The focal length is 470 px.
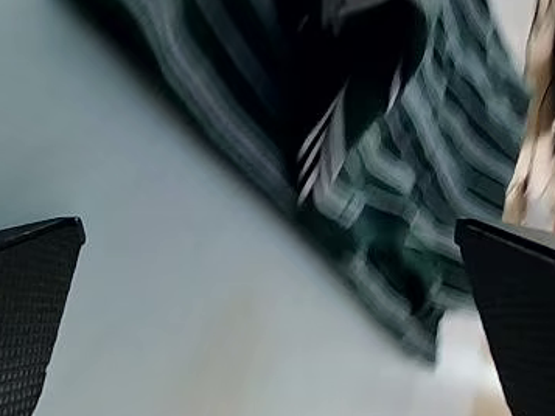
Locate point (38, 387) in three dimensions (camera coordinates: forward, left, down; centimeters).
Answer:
(8.4, 4.2, 3.2)

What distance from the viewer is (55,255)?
0.281ft

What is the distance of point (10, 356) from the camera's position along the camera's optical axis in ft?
0.243

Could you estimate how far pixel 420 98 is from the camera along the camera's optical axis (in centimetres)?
26.5

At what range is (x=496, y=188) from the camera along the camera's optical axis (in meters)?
0.367

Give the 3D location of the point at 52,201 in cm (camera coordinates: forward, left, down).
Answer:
(10.3, 4.9, -0.2)

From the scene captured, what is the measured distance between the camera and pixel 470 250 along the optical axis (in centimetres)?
9.5

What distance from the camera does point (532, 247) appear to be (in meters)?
0.074

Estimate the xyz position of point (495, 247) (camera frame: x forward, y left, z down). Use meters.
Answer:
(0.085, -0.039, 0.007)

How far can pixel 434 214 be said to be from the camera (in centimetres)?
29.2

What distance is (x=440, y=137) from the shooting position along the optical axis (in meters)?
0.297

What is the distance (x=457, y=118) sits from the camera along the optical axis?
0.317m
